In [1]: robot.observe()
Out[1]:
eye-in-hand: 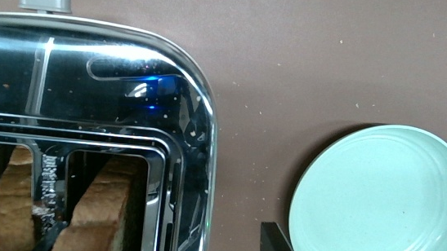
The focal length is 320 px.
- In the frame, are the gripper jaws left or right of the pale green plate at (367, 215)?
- left
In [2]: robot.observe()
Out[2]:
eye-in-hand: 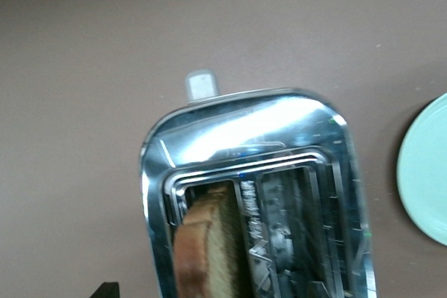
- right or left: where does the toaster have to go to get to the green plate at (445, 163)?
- right
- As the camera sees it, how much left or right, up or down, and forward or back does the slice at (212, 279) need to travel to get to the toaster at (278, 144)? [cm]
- right 4.2 cm, up 8.0 cm, forward 3.0 cm
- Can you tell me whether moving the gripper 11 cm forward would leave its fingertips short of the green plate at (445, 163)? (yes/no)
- yes
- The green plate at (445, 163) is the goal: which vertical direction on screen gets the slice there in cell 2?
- up
